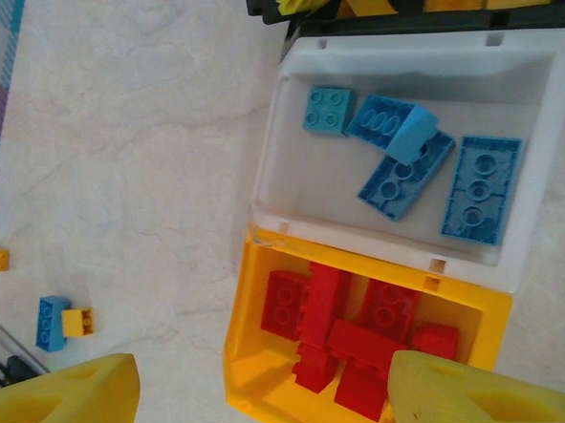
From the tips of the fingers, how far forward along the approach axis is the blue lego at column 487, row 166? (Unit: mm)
approximately 153 millimetres
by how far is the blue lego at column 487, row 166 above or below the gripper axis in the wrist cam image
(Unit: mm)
up by 7 millimetres
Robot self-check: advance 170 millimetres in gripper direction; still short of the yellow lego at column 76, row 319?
yes
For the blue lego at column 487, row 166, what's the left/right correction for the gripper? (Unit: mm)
right by 138 millimetres
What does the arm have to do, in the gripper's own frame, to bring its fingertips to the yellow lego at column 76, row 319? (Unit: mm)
left by 216 millimetres, then down by 217 millimetres, then forward by 281 millimetres
